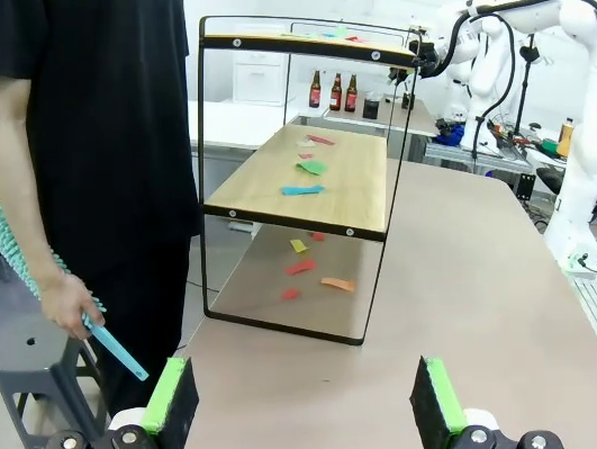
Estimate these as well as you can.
### How much distance lies between the spot at (455, 425) and the shelf @ (353, 197), point to point?
Roughly 15.7 inches.

### Between the shelf @ (353, 197) and the spot at (471, 201), what's closest to the camera?
The shelf @ (353, 197) is nearer the lens.

### What's the extra depth of the spot at (44, 370) beyond the spot at (184, 385)?
31.6 inches.

